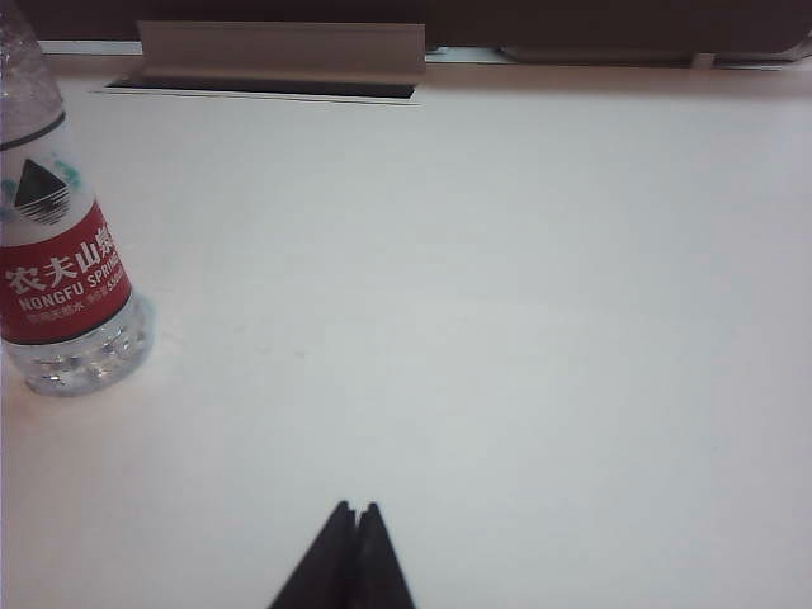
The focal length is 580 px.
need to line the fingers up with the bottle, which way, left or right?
Left!
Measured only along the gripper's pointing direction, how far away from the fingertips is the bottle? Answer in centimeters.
Looks like 15.9 centimeters.
